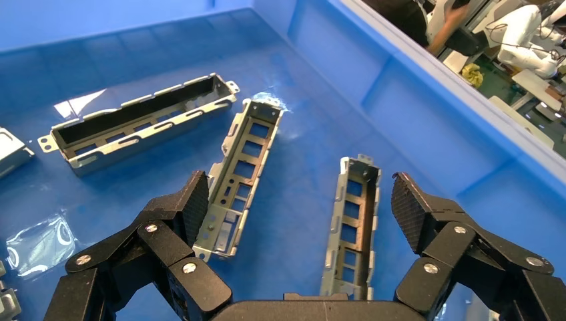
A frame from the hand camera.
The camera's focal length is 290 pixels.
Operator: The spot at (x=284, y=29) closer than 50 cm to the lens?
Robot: Yes.
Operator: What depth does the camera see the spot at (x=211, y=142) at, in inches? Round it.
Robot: 10 in.
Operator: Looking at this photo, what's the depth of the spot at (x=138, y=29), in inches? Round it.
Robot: 12 in.
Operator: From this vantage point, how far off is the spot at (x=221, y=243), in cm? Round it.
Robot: 19 cm.
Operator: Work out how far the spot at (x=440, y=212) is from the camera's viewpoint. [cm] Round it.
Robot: 12 cm.
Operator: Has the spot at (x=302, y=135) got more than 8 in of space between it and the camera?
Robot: Yes.
